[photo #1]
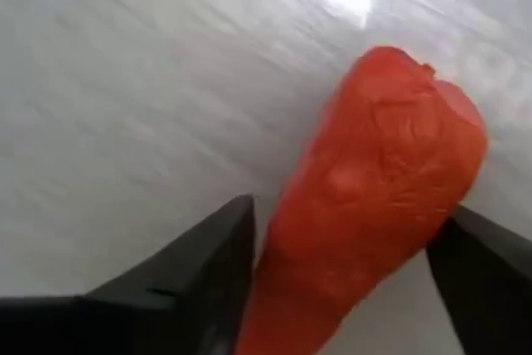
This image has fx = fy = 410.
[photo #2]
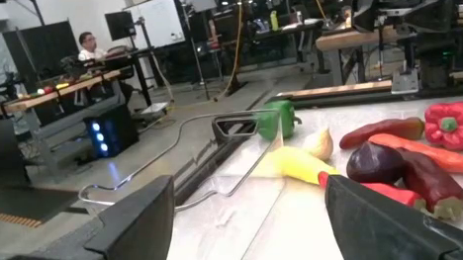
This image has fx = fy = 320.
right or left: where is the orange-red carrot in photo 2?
Right
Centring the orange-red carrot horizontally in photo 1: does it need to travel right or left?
Left
